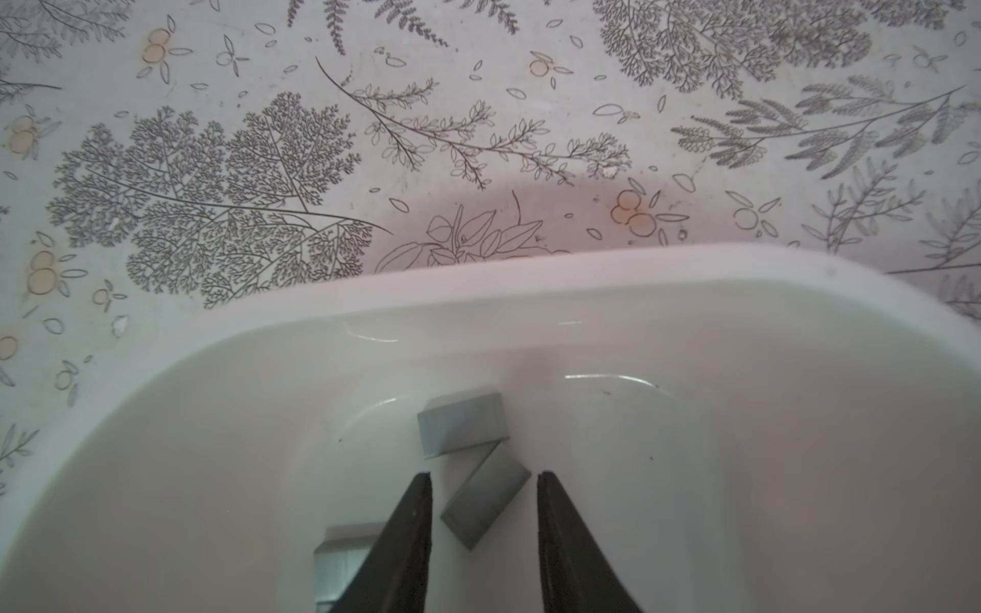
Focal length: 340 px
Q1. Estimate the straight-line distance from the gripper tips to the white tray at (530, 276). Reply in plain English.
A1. The straight-line distance between the gripper tips and the white tray at (530, 276) is 6.8 cm.

